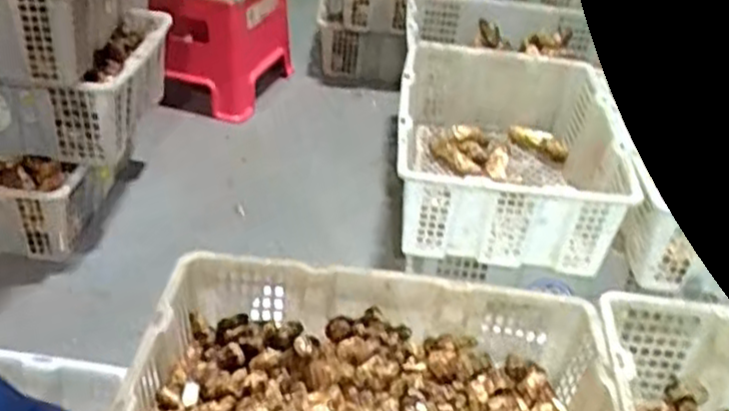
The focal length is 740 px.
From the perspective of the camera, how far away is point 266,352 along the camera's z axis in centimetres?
83.1

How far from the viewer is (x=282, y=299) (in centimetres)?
88.5

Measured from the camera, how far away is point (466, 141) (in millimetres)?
1378

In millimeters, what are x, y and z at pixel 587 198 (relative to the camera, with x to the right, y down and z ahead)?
(318, -9, 1052)

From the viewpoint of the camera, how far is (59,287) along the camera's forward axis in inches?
50.99

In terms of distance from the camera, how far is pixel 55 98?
118.8 cm

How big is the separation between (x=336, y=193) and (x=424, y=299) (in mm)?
910

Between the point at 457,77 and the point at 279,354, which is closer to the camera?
the point at 279,354

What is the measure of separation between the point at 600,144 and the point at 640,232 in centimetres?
18.2

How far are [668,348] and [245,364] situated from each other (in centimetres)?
50.1

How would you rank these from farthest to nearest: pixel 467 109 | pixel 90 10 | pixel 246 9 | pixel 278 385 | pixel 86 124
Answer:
pixel 246 9 → pixel 467 109 → pixel 86 124 → pixel 90 10 → pixel 278 385

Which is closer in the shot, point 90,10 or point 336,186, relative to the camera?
point 90,10

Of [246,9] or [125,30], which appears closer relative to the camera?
[125,30]

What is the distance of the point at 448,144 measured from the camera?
53.71 inches

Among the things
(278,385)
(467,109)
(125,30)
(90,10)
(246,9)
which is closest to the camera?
(278,385)

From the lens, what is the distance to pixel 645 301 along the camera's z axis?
2.824 feet

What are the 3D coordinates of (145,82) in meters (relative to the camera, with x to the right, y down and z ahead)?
(-0.405, -0.227, 1.364)

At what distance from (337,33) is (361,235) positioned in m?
0.542

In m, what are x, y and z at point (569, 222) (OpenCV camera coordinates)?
(0.301, 0.024, 1.082)

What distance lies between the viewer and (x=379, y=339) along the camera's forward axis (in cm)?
83.3

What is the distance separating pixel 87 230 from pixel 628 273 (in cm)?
99.2

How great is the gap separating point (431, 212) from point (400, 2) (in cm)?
91.6

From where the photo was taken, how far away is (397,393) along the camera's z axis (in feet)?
2.633
